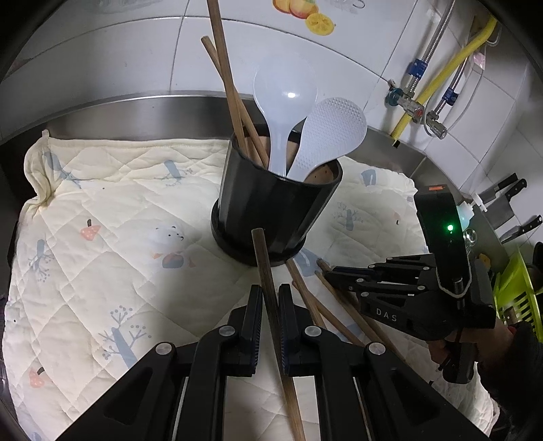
Say whether point (337, 272) sits closer to the lens than point (292, 347) does.
[1] Yes
[2] No
=> [2]
Depth reading at point (377, 340)?
[1] 7.7 in
[2] 3.9 in
=> [1]
distance camera point (268, 402)
[1] 5.4 in
[2] 8.5 in
=> [1]
Looking at this photo, what's the depth of point (243, 251)?
[1] 12.0 in
[2] 8.2 in
=> [2]
Point (377, 340) to point (337, 272), how far?
[1] 3.8 in
[2] 7.3 in
=> [1]
